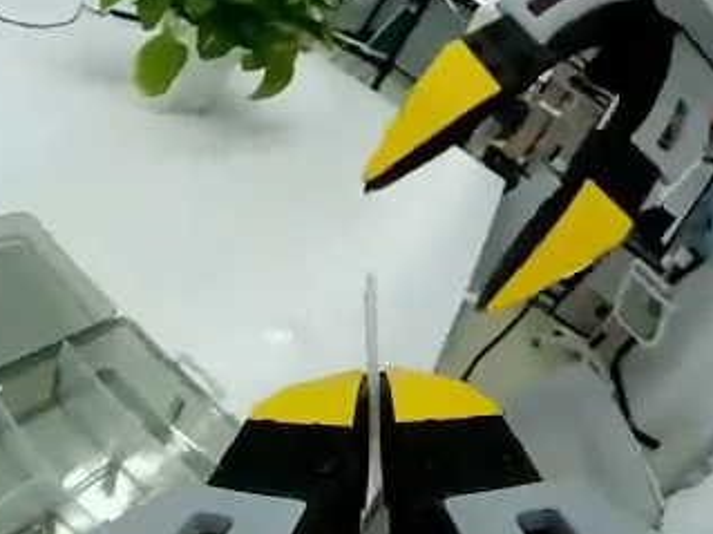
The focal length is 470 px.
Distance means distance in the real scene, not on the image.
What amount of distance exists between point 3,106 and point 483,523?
56.4cm

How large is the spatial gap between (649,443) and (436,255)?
215.6 centimetres

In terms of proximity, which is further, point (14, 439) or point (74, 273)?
point (74, 273)

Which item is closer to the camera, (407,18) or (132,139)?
(132,139)

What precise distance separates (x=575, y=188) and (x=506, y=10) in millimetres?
62

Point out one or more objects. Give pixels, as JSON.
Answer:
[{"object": "open clear plastic box", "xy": [27, 392]}, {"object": "thin clear divider", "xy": [372, 331]}]

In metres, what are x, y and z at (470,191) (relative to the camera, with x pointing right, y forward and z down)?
(0.316, 1.268, -0.205)

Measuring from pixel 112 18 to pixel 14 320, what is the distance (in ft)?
2.762

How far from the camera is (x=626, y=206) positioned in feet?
0.407

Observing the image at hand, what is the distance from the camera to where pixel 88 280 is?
0.908 ft

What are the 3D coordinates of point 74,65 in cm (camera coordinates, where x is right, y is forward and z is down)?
(-42.0, 55.5, -27.0)

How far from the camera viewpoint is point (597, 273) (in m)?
2.718

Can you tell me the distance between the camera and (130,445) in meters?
0.246

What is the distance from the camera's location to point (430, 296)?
624mm

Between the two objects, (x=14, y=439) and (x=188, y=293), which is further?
(x=188, y=293)

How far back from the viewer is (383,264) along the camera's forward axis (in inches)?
24.66

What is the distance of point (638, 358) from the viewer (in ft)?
7.889

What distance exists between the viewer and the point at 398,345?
1.624ft
